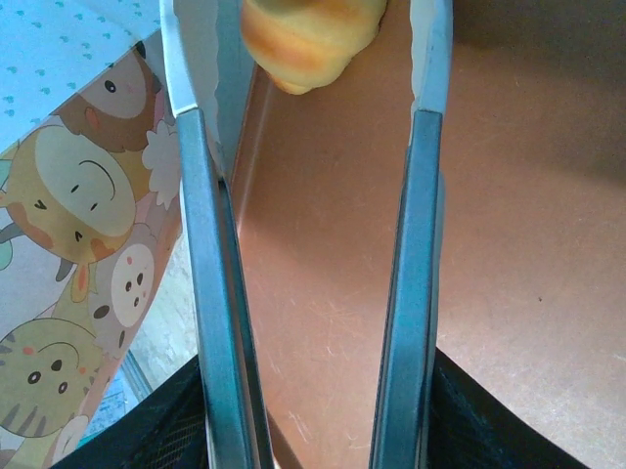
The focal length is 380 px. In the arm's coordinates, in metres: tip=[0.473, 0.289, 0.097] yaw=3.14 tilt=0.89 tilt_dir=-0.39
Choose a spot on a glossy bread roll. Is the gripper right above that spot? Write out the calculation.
Glossy bread roll: at (308, 39)
Where the gripper would land: (477, 291)
Error right in the picture ≈ -0.057 m
Error up in the picture ≈ 0.097 m
Picture right, in the arm's axes = (cos(yaw), sin(yaw)) = (cos(3.14), sin(3.14)) = (-1.000, 0.002)
Picture up, in the arm's axes = (-sin(yaw), cos(yaw)) = (-0.002, -1.000)
Move = error right · picture right + error up · picture up = -0.057 · (-1.000, 0.002) + 0.097 · (-0.002, -1.000) = (0.057, -0.097) m
New position = tip + move = (0.473, 0.289) + (0.057, -0.097) = (0.530, 0.192) m
Distance to move = √(0.057² + (-0.097)²) = 0.113 m
Lined up (within 0.02 m)? 0.113 ≥ 0.02, so no
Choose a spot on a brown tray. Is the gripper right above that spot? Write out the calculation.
Brown tray: at (510, 244)
Where the gripper would land: (477, 291)
Error right in the picture ≈ 0.011 m
Error up in the picture ≈ 0.020 m
Picture right, in the arm's axes = (cos(yaw), sin(yaw)) = (cos(3.14), sin(3.14)) = (-1.000, 0.002)
Picture up, in the arm's axes = (-sin(yaw), cos(yaw)) = (-0.002, -1.000)
Move = error right · picture right + error up · picture up = 0.011 · (-1.000, 0.002) + 0.020 · (-0.002, -1.000) = (-0.011, -0.020) m
New position = tip + move = (0.473, 0.289) + (-0.011, -0.020) = (0.462, 0.269) m
Distance to move = √((-0.011)² + (-0.020)²) = 0.023 m
Lined up (within 0.02 m)? 0.023 ≥ 0.02, so no
